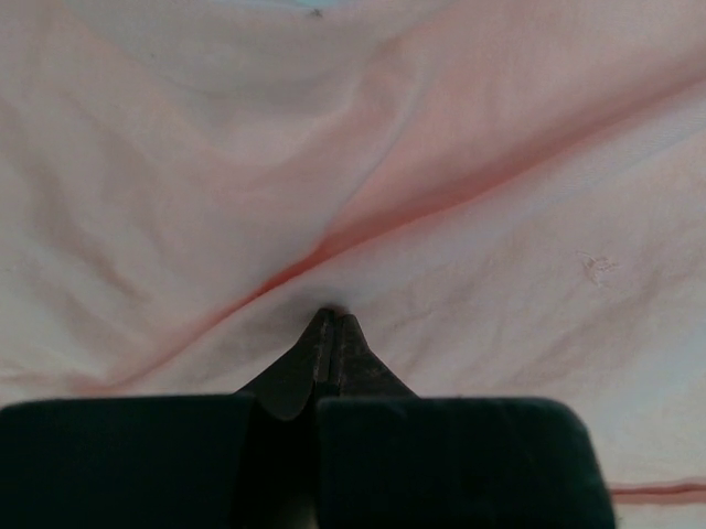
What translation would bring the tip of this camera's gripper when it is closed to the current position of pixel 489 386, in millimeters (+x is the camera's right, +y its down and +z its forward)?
(55, 27, 10)

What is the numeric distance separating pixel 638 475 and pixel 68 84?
0.811 ft

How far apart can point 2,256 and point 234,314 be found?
0.074 meters

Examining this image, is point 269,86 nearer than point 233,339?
Yes

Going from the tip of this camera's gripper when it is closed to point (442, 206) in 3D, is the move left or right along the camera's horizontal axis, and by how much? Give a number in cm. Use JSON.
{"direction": "right", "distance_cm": 3.2}

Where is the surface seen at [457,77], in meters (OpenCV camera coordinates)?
(0.028, -0.053, 0.118)

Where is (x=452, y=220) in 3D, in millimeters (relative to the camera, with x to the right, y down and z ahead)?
(30, -15, 132)

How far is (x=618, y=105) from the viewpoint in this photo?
0.397 ft

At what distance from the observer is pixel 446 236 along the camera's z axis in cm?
13.4

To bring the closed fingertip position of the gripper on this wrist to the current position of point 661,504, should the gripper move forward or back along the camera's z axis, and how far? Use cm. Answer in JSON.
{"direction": "forward", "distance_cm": 3.6}

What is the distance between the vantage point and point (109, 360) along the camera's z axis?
0.495 feet

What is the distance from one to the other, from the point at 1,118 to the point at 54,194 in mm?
23

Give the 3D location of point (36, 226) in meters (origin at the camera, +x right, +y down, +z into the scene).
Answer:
(-0.098, -0.014, 0.131)

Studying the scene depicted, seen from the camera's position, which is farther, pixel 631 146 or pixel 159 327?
pixel 159 327

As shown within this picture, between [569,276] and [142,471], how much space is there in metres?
0.140

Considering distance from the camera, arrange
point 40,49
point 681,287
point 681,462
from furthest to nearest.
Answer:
point 681,462 > point 681,287 > point 40,49

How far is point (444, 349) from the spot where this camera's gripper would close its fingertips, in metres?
0.039

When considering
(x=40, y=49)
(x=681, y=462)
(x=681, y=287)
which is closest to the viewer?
(x=40, y=49)

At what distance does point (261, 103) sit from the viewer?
12.0 centimetres

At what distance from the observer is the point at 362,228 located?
0.135m

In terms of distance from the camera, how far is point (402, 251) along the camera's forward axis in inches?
5.33

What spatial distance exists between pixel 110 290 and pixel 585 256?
155mm

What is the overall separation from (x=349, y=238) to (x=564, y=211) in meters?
0.067

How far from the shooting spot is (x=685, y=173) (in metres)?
0.128

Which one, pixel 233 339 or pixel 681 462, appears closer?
pixel 233 339

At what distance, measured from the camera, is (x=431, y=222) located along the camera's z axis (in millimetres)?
132

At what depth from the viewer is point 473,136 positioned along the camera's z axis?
0.407ft
